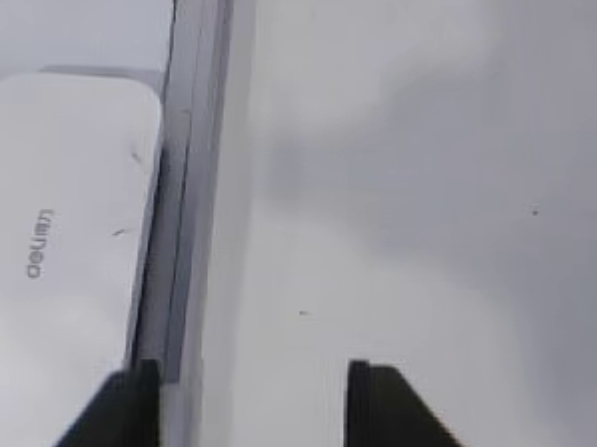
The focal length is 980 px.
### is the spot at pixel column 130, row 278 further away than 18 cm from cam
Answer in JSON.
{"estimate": true}

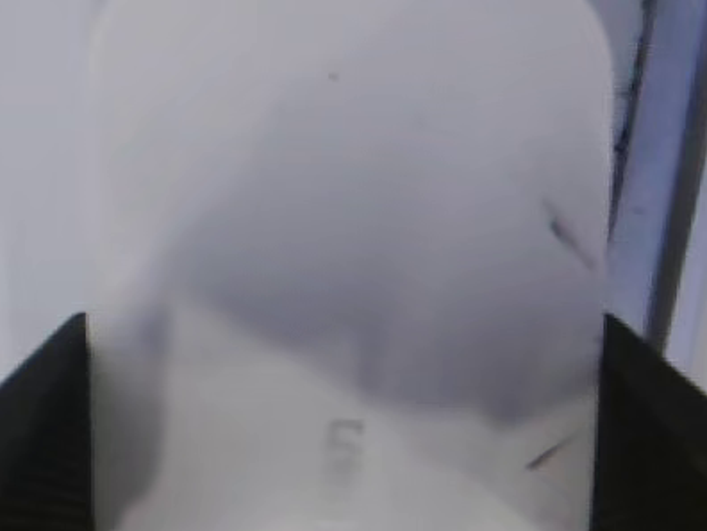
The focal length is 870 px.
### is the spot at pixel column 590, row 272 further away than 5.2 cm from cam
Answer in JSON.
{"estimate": true}

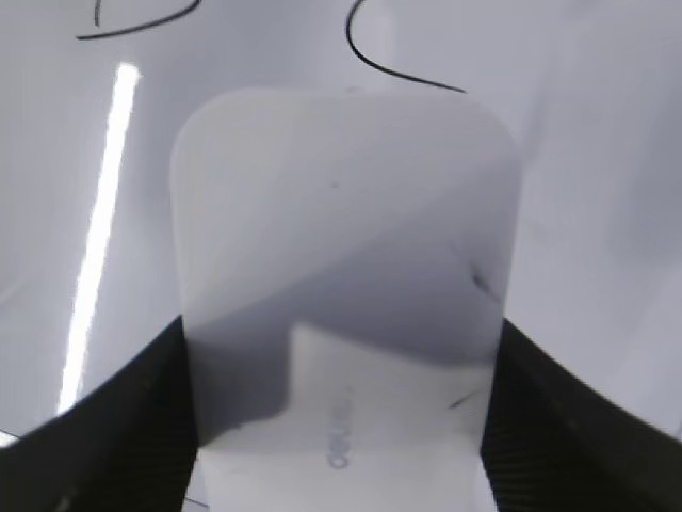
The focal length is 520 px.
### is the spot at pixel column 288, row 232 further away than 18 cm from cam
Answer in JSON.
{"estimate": false}

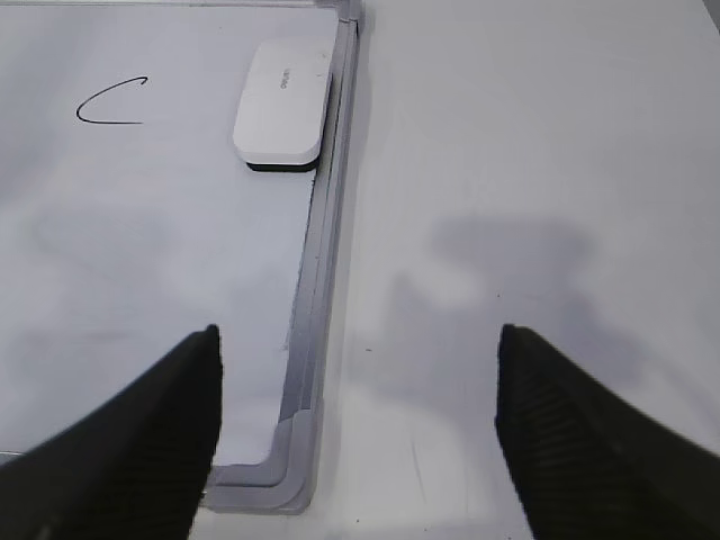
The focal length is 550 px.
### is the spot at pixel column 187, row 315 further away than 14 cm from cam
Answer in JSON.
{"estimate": true}

